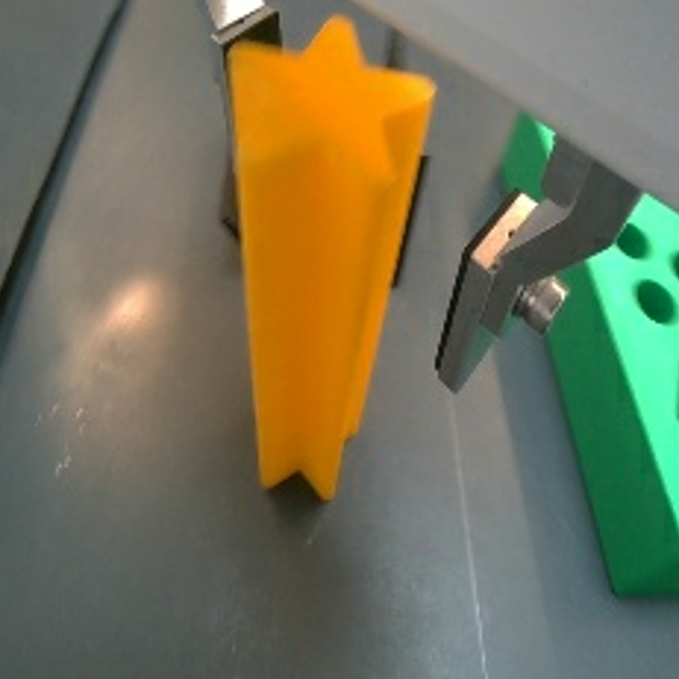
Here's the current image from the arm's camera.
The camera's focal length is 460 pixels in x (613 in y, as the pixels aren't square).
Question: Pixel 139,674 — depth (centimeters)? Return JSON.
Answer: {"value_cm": 18.4}

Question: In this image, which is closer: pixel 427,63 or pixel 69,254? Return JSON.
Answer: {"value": "pixel 69,254"}

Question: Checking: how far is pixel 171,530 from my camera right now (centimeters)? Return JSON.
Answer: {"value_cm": 20.9}

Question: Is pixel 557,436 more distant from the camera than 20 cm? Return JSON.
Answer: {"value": true}

